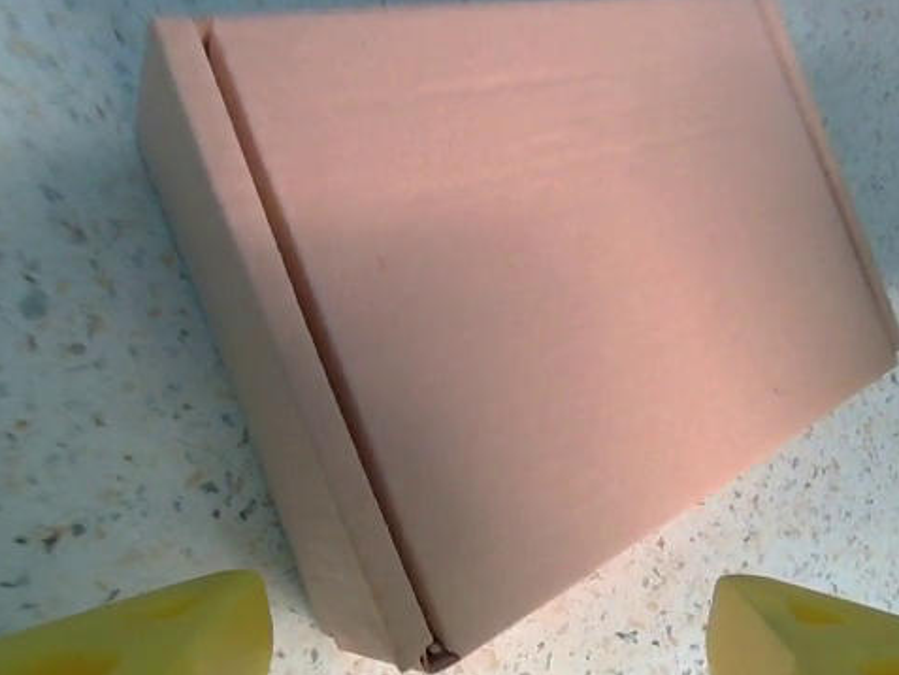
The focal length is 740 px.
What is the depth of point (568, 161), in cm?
13.8
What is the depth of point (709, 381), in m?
0.15
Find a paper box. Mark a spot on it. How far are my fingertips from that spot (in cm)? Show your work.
Where the fingertips would meet: at (488, 611), depth ~ 9.3 cm
Paper box: at (517, 308), depth ~ 12.5 cm
Ahead = object depth - fingertip depth = 12.5 - 9.3 = 3.2 cm
Right of the fingertips ~ 0.5 cm
Down from the fingertips ~ -4.0 cm
Total distance = sqrt(ahead**2 + right**2 + down**2) = sqrt(3.2**2 + 0.5**2 + (-4.0)**2) = 5.1 cm
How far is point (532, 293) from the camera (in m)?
0.13
